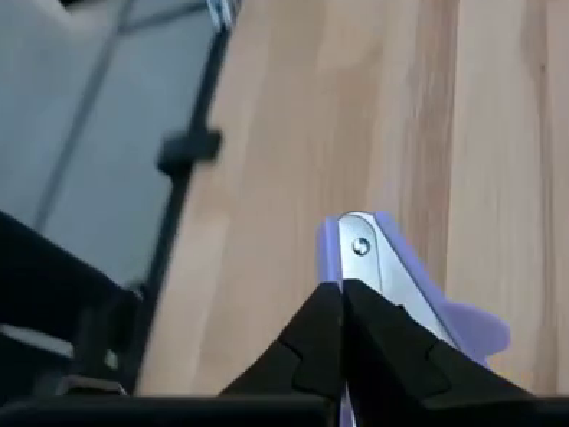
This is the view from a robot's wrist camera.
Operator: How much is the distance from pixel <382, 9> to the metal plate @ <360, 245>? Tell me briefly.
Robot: The real-world distance between pixel <382, 9> and the metal plate @ <360, 245> is approximately 0.235m.
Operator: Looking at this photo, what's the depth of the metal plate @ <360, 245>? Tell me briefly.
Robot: In this image, the depth of the metal plate @ <360, 245> is roughly 0.121m.
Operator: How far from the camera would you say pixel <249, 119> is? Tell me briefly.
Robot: Along the camera's viewing axis, pixel <249, 119> is 0.326m out.
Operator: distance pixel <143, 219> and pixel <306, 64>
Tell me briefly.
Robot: The direct distance between pixel <143, 219> and pixel <306, 64> works out to 0.161m.
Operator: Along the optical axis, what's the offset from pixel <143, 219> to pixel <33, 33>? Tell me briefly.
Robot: The range offset of pixel <33, 33> beyond pixel <143, 219> is 2.307m.
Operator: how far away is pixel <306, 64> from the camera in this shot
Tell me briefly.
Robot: Looking through the camera, pixel <306, 64> is about 0.320m away.
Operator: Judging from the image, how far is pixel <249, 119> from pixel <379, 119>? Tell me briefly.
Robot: Between pixel <249, 119> and pixel <379, 119>, the distance is 0.097m.
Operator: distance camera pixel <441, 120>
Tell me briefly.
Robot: Pixel <441, 120> sits 0.251m from the camera.
